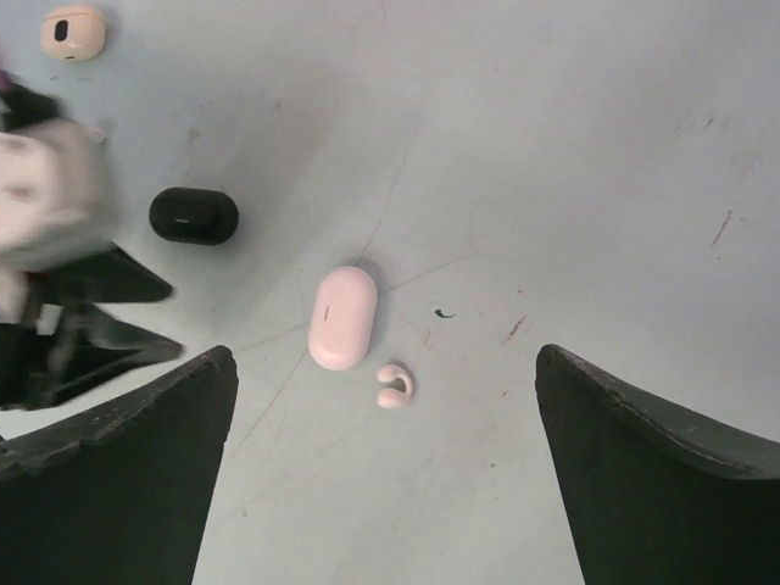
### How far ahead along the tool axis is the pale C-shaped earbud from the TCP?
7.7 cm

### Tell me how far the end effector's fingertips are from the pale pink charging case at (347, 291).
18.5 cm

